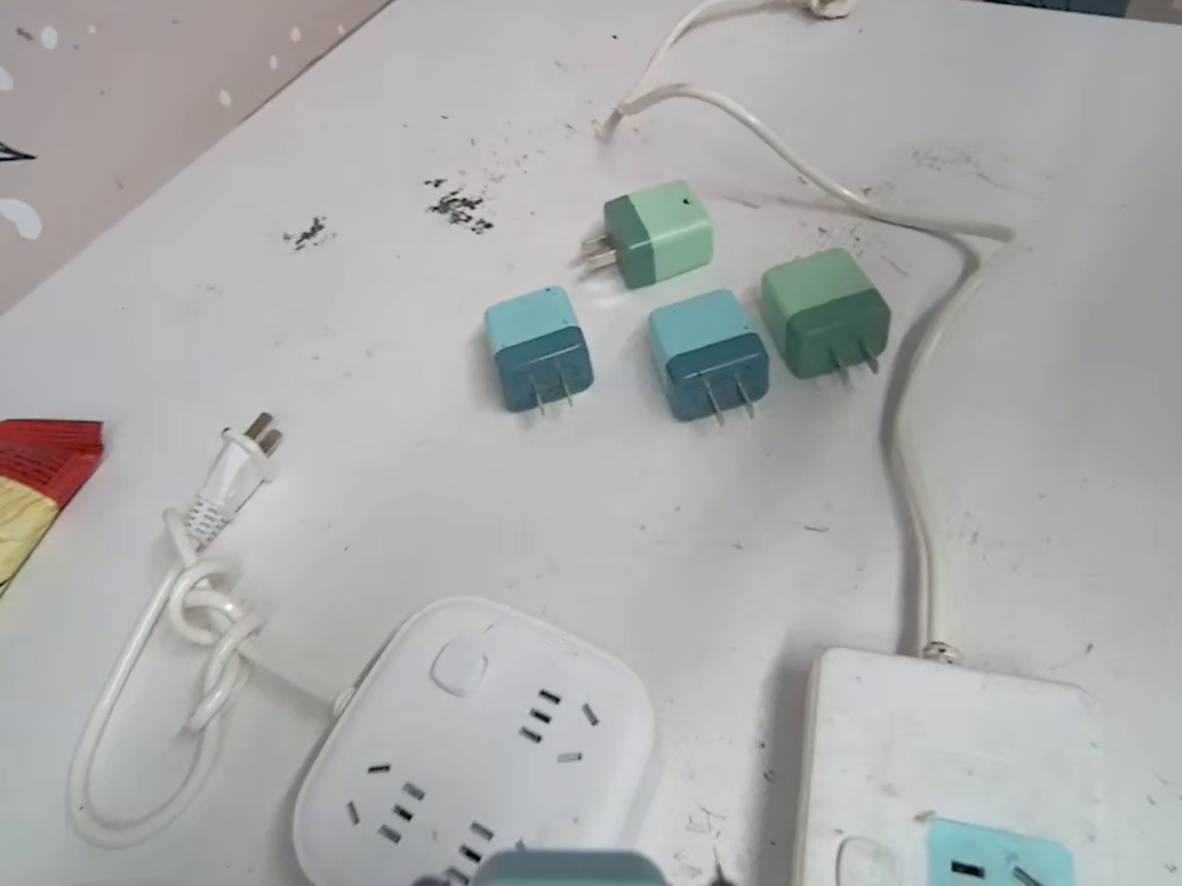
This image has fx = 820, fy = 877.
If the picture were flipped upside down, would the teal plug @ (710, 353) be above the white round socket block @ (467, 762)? No
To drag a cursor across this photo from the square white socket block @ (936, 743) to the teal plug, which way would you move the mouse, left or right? Left
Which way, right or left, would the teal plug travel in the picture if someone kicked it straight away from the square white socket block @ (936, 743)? Left
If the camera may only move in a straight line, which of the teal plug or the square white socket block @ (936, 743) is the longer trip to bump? The teal plug
